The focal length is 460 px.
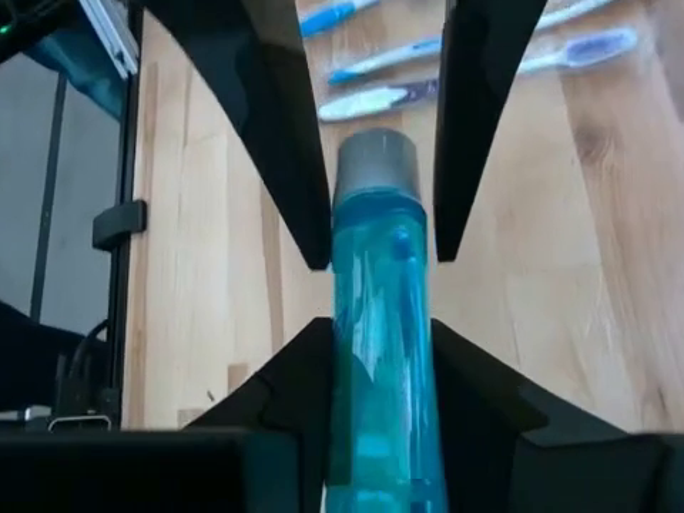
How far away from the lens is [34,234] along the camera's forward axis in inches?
71.20

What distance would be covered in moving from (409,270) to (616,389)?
16.3cm

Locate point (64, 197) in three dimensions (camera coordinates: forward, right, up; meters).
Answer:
(1.782, -1.088, 0.232)

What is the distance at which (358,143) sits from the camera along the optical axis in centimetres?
11.5

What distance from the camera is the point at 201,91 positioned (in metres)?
0.37

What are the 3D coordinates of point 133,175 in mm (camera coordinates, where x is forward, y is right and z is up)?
(383, -175, 68)

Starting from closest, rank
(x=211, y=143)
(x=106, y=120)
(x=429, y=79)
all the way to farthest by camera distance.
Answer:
(x=429, y=79) < (x=211, y=143) < (x=106, y=120)

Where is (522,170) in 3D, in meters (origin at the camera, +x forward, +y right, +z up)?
(0.244, 0.094, 0.045)

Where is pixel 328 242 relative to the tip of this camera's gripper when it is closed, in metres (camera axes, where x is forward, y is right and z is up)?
(0.001, -0.011, 0.022)

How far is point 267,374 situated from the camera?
0.07m

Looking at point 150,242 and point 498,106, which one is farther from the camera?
point 150,242

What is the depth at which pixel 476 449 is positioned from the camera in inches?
2.81

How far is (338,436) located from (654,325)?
0.607 feet

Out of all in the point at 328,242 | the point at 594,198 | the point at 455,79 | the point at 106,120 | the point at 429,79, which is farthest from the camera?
the point at 106,120

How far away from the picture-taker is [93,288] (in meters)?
1.58

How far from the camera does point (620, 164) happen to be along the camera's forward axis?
22.4 cm

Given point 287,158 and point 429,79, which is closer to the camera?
point 287,158

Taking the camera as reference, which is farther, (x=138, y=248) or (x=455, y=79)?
(x=138, y=248)

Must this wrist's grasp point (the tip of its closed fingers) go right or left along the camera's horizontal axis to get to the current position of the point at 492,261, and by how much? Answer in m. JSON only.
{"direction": "right", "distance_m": 0.069}

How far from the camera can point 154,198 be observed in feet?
1.20

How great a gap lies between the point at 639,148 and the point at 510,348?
11.3 centimetres

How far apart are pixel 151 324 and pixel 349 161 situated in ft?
0.90

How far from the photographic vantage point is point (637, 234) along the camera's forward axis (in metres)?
0.21

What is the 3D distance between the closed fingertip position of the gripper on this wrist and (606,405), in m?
0.15

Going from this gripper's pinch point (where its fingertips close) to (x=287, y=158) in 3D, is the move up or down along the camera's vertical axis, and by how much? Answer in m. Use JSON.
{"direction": "up", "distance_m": 0.040}

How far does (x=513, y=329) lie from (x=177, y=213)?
0.25m

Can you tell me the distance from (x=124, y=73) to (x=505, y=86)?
42.2 cm
